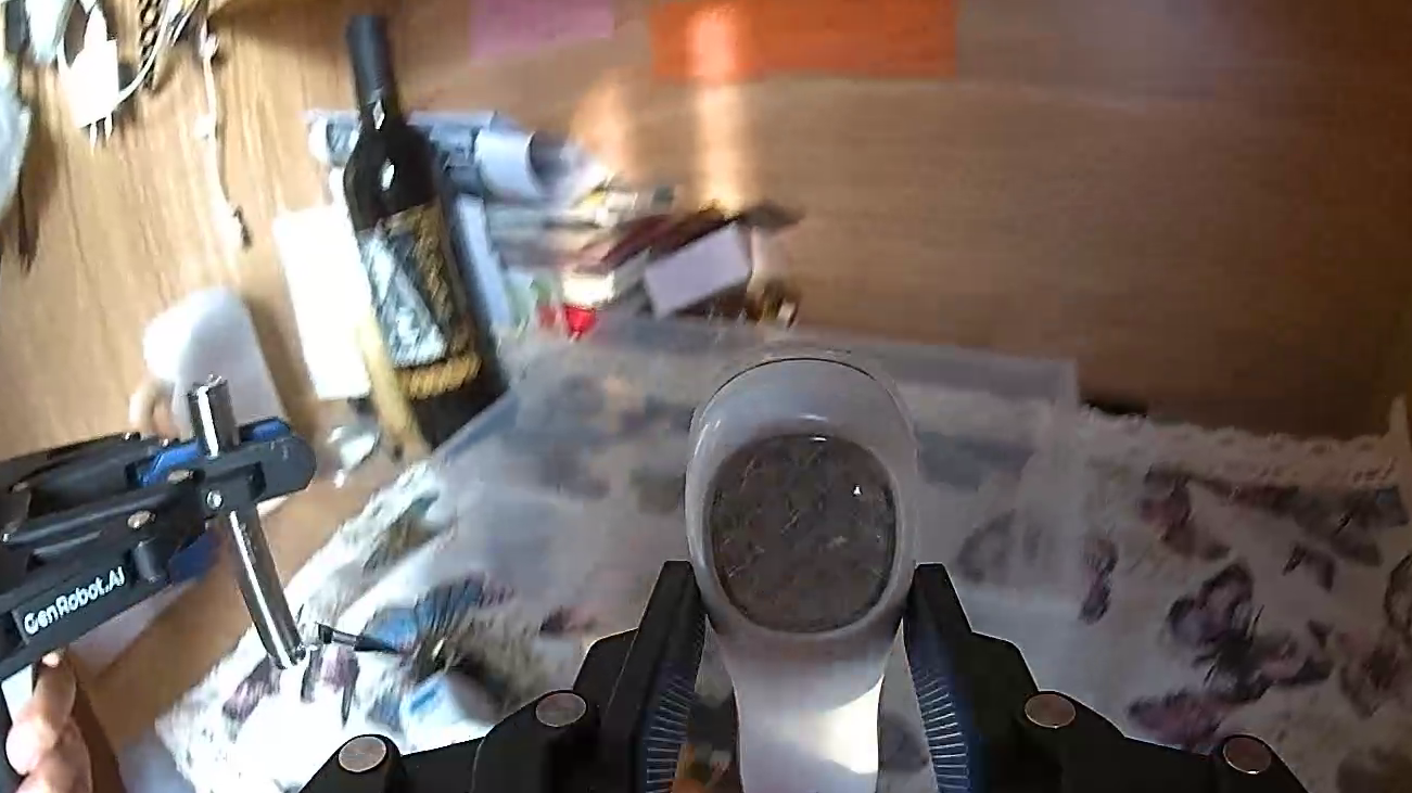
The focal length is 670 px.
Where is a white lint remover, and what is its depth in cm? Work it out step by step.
Location: (806, 561)
Endpoints: (708, 609), (903, 609)
Span in pixels = 903 - 708 = 195 px
Physical span ~ 3.2 cm
Distance = focal length * physical span / span in pixels = 670 * 3.2 / 195 = 11.0 cm
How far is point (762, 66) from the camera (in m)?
0.40
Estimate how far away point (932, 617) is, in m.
0.10
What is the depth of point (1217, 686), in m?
0.22
